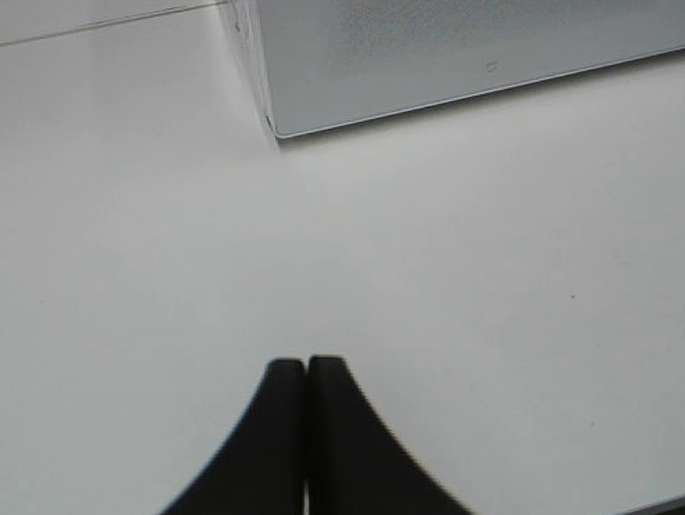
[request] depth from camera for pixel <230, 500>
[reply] 7.5 cm
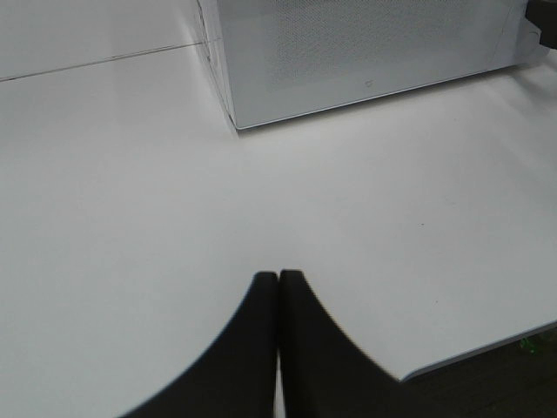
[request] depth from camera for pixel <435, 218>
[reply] 44.3 cm
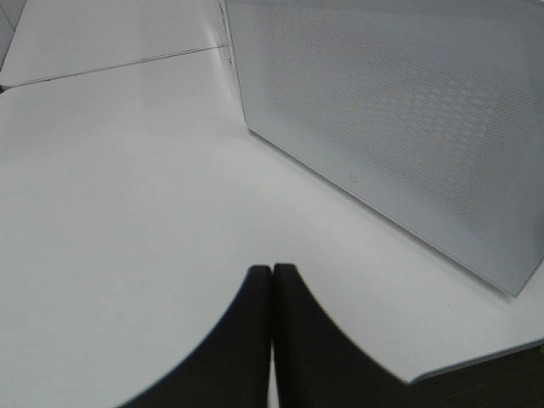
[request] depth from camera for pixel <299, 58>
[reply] 38.7 cm
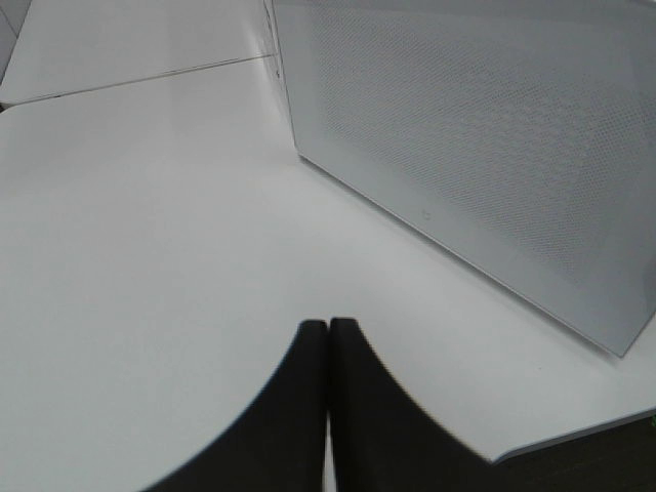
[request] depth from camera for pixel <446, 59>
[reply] 31.8 cm
